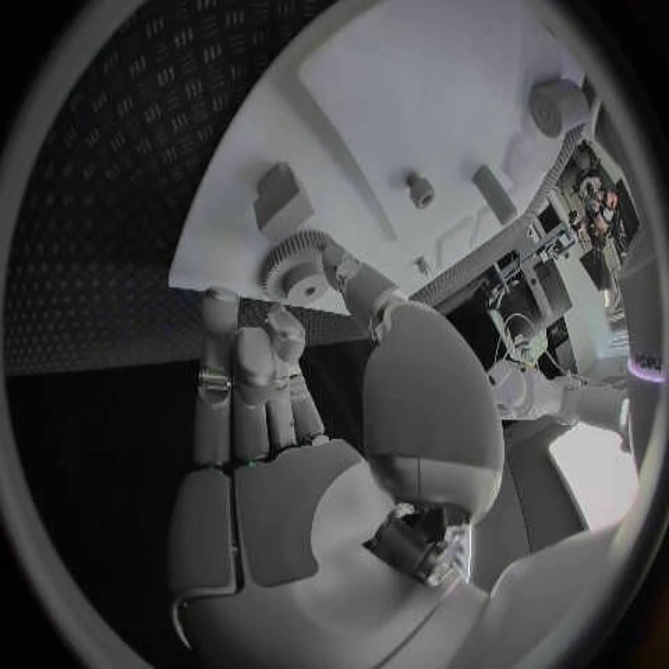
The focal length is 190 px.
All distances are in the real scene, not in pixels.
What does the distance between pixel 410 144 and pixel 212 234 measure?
0.107 meters

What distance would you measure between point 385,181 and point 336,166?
0.026 meters

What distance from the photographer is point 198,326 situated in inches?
6.02

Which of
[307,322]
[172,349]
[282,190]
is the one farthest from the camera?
[307,322]

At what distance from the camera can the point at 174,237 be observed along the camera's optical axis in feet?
0.244

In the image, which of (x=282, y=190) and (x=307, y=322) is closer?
(x=282, y=190)

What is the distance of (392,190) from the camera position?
9.2cm

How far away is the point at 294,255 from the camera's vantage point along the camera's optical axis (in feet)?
0.376

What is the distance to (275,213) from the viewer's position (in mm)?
63

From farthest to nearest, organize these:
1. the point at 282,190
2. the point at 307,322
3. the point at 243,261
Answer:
the point at 307,322
the point at 243,261
the point at 282,190

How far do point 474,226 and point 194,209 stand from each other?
0.292 m

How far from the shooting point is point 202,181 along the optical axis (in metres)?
0.060

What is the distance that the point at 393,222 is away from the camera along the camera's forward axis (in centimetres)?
11.8

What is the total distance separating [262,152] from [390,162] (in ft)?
0.196

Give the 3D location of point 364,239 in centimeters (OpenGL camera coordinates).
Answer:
(2.9, 6.3, -14.7)

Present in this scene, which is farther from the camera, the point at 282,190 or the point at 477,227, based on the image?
the point at 477,227

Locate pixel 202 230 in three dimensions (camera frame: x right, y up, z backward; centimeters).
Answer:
(-6.5, 4.2, -7.8)

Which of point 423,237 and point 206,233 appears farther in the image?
point 423,237

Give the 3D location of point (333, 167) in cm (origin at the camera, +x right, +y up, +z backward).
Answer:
(0.2, 6.8, -8.2)

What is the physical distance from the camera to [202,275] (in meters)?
0.102

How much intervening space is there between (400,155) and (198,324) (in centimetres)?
18.6

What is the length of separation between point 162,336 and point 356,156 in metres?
0.190

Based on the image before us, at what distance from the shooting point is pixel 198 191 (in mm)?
63
